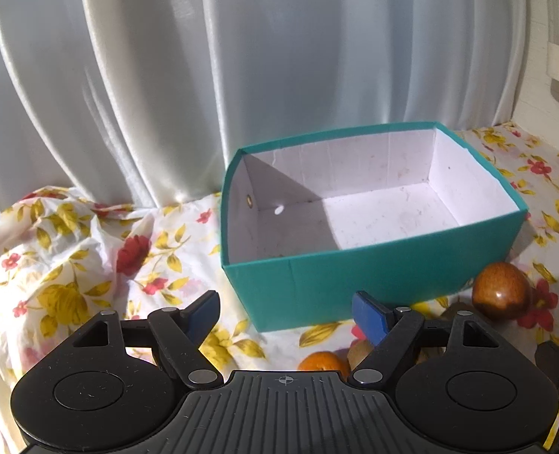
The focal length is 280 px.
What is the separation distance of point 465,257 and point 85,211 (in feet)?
1.80

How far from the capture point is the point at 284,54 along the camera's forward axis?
1.171 feet

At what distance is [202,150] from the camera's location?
0.43m

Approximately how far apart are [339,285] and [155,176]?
35.0cm

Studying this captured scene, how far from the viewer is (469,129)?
521 millimetres

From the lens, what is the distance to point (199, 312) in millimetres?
113

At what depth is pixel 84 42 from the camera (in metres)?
0.26

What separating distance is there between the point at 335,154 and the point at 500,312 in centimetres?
28.2

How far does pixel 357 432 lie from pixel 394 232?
330mm

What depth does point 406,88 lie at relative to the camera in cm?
43.2

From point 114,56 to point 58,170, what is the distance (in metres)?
0.25

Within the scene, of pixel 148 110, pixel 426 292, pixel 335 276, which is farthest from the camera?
pixel 148 110

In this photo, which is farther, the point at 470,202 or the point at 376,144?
the point at 376,144

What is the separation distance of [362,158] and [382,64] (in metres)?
0.19

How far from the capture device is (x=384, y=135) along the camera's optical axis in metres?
0.35

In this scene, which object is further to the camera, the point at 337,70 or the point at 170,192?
the point at 170,192

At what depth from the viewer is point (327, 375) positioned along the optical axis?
0.06m

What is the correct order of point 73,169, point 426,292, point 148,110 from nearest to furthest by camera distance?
point 426,292 → point 148,110 → point 73,169

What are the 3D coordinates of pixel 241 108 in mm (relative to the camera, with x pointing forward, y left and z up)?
(387, 57, 175)

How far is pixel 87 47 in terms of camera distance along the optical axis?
0.27 m

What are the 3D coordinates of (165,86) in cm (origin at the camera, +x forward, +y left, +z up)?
(34.1, 16.3, 20.0)

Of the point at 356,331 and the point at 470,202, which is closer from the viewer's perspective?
the point at 356,331

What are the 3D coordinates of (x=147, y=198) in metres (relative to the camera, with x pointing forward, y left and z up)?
(0.469, 0.240, 0.051)
